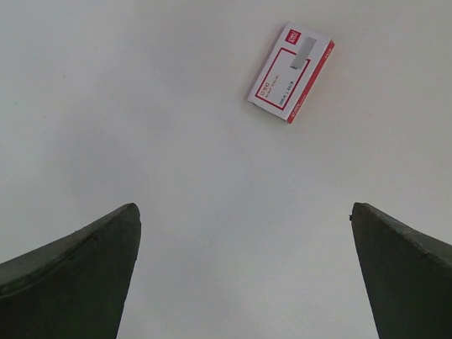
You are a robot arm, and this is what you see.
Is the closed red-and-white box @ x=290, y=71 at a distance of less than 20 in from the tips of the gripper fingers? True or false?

true

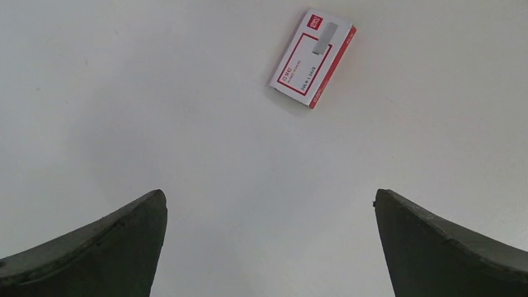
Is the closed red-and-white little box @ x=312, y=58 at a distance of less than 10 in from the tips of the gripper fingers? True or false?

true

